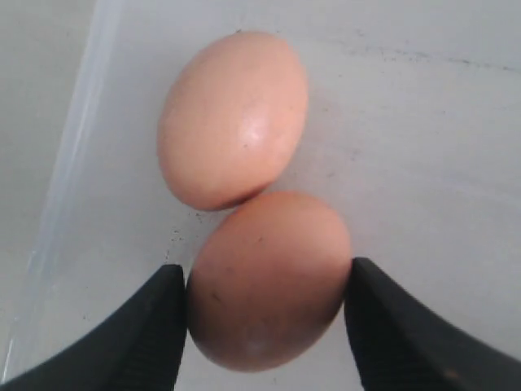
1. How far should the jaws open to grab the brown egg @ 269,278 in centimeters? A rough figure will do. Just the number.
4
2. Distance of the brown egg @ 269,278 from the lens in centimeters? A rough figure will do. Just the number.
10
